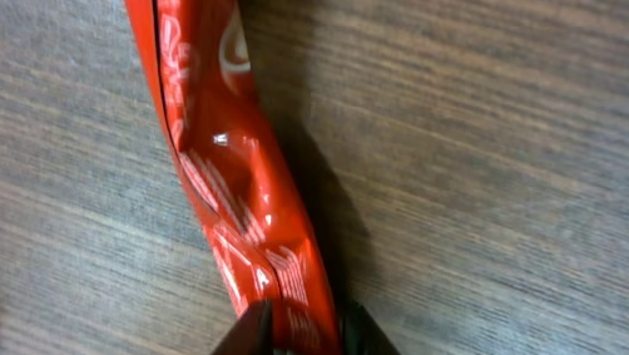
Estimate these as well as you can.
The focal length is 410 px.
* **depth of the spot at (490, 129):** 8.3 cm
* **distance from camera to the spot at (402, 82):** 8.3 cm
* **the spot at (554, 14) camera range:** 7.4 cm
* **the spot at (306, 128) distance from lens:** 8.9 cm
* **estimated depth of the spot at (520, 78):** 7.9 cm
